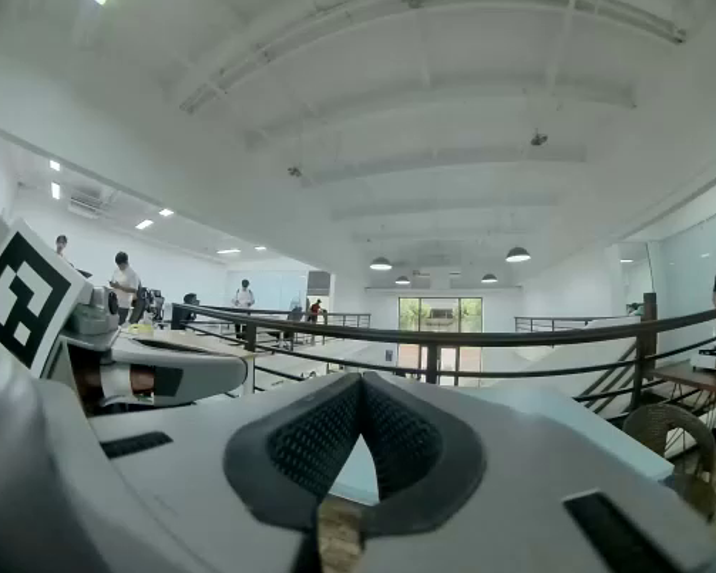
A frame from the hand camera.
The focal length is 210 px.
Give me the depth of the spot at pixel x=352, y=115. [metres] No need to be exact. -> 2.53 m.
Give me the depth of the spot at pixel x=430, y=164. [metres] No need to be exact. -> 3.38 m.
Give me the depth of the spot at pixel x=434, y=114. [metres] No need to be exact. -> 2.37 m.
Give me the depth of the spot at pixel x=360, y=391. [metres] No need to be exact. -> 0.10 m.
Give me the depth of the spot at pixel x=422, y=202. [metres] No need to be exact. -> 4.69 m.
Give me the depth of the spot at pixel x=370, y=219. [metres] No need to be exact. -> 5.44 m.
